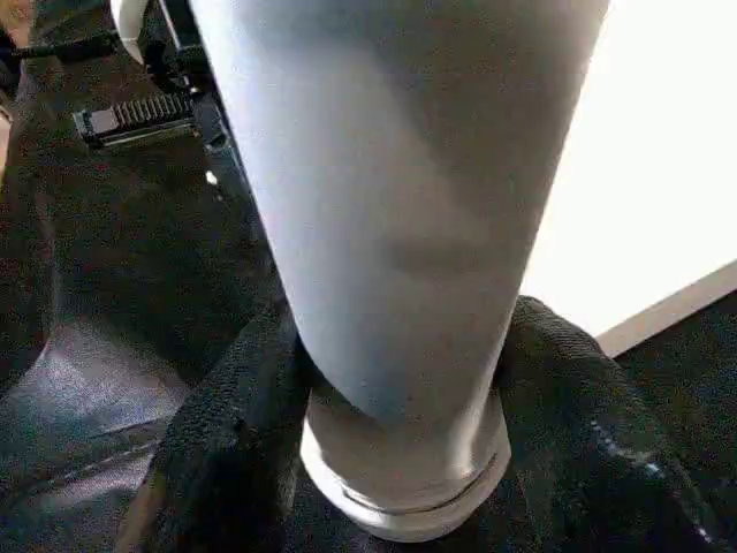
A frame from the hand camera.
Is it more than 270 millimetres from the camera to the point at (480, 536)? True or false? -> False.
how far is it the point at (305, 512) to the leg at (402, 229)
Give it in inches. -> 4.6 inches.
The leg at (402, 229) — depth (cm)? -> 5.4 centimetres.
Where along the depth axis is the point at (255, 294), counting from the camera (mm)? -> 195 millimetres.
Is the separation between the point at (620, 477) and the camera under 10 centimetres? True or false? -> True.
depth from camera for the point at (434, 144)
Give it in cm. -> 4.7 centimetres.
